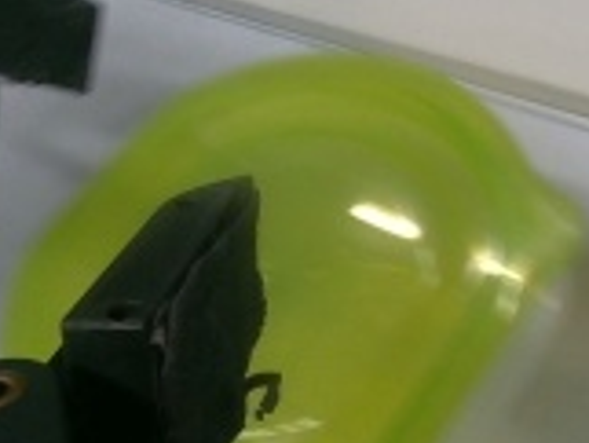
the surface at (528,415) farther than the surface at (221,261) by - 9.0 centimetres
distance from the surface at (100,422) to the surface at (444,86) - 10.4 centimetres
the surface at (503,280) vs the surface at (481,75) closest - the surface at (503,280)
the surface at (466,320) observed depth - 12.7 centimetres
farther from lens, the surface at (100,422) or the surface at (444,86) - the surface at (444,86)
dist the surface at (503,280) to the surface at (528,415) - 6.2 centimetres
